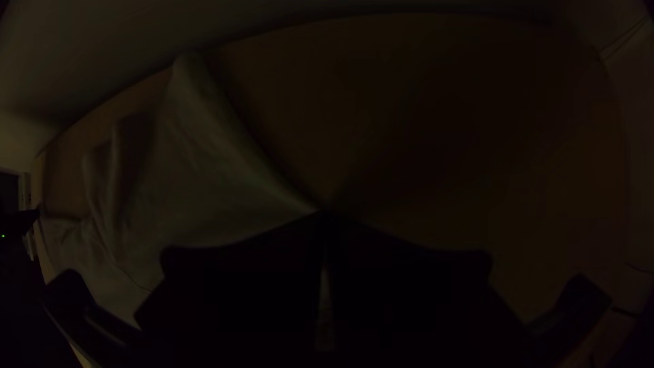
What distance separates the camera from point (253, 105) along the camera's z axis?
126mm

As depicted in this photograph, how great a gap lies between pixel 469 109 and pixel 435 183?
4.7 centimetres

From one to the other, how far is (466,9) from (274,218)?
7.69 inches

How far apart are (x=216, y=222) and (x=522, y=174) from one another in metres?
0.170

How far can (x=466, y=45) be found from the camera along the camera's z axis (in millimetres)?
116

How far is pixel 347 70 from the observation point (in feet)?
0.400

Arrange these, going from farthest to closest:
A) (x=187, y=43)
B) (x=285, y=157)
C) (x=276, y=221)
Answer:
(x=187, y=43)
(x=285, y=157)
(x=276, y=221)

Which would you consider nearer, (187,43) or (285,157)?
(285,157)

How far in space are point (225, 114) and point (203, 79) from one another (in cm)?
2.8

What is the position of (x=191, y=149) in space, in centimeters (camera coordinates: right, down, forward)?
(-7.1, -0.3, 10.9)

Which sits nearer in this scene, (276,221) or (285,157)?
(276,221)

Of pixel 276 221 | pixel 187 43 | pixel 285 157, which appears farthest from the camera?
pixel 187 43

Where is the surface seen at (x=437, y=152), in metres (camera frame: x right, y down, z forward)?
(0.056, -0.001, 0.110)

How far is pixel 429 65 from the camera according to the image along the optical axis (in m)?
0.117

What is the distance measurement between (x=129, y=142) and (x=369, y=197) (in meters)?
0.183

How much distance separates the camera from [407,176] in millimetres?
110

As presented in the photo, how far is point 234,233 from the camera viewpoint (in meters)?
0.102

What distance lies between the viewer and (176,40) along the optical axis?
0.156m

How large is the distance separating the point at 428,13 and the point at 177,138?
0.565ft

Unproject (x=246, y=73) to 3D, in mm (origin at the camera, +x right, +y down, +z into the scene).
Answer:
(-48, -50, 130)

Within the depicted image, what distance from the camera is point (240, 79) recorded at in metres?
0.130

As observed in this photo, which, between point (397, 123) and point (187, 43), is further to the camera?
point (187, 43)

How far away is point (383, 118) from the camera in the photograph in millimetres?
116
